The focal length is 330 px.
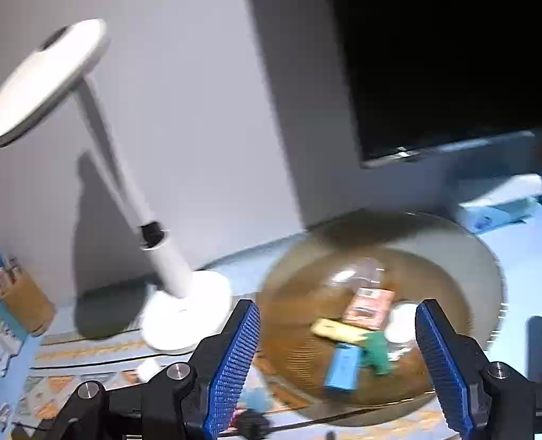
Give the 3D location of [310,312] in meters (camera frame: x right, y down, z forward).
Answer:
(0.046, 0.115, 0.391)

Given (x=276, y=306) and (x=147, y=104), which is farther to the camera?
(x=147, y=104)

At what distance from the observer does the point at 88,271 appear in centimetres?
56.8

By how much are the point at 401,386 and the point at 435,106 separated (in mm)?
302

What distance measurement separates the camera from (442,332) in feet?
0.278

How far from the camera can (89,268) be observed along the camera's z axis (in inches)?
22.21

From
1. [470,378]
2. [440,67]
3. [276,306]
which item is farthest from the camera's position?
[276,306]

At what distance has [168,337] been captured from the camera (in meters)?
0.428

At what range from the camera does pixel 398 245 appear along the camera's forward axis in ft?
1.336

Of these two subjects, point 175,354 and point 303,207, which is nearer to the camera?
point 175,354

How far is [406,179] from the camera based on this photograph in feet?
1.535

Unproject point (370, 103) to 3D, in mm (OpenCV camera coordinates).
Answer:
(99, -122, 311)

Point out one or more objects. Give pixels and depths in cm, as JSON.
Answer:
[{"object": "blue block", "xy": [342, 368], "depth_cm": 29.2}, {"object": "orange card", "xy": [368, 305], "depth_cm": 35.8}, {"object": "tissue box", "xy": [496, 207], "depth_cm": 39.0}, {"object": "dark monitor", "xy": [516, 5], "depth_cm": 22.7}, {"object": "round brown woven basket", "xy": [480, 270], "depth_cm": 30.5}, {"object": "white desk lamp", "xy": [171, 270], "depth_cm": 46.1}]

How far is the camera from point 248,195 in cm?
48.6

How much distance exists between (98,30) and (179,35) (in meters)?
0.155

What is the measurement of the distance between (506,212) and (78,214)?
0.696m

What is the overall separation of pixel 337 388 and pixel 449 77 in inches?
13.32

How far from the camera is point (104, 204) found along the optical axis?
49.4 centimetres
